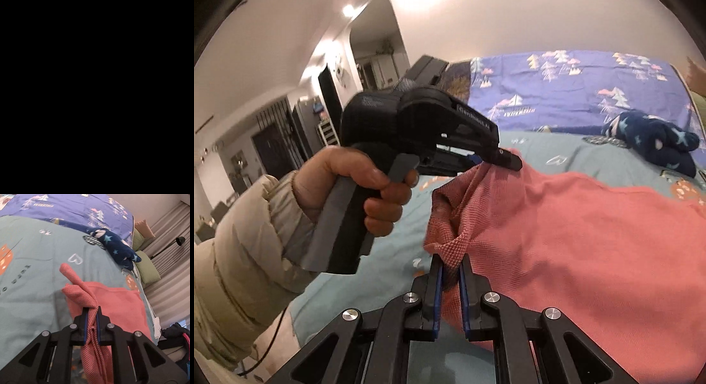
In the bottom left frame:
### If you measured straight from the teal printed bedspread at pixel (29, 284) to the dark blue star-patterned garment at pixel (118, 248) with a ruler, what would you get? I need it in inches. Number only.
15.1

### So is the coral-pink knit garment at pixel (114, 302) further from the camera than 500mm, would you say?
No

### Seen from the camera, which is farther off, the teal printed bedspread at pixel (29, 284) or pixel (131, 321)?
pixel (131, 321)

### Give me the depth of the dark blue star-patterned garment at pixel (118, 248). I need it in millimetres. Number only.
381

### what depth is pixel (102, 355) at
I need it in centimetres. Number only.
7.2

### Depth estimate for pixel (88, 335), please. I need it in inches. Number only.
3.2

